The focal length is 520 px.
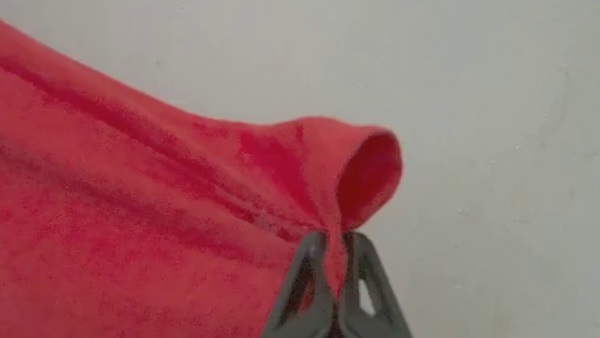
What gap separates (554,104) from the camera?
304 millimetres

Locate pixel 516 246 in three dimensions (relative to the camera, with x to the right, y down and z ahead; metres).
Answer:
(0.145, 0.053, 0.342)

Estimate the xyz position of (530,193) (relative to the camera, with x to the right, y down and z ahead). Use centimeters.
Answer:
(14.8, 1.6, 32.7)

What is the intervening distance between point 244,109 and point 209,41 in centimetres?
4.7

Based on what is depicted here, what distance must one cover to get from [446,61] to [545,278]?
16.6 cm

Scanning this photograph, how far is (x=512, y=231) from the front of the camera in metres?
0.339

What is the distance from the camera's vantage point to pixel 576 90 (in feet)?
0.981

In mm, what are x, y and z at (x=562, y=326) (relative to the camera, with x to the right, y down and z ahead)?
(187, 113, 359)

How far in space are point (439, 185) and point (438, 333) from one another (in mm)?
120

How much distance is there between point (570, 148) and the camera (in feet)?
1.022

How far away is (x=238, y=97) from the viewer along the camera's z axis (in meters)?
0.344

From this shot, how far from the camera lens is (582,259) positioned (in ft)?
1.105

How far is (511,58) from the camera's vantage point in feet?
0.987

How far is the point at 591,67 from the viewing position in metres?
0.292

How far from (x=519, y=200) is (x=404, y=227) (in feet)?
0.254

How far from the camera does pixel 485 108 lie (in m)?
0.314
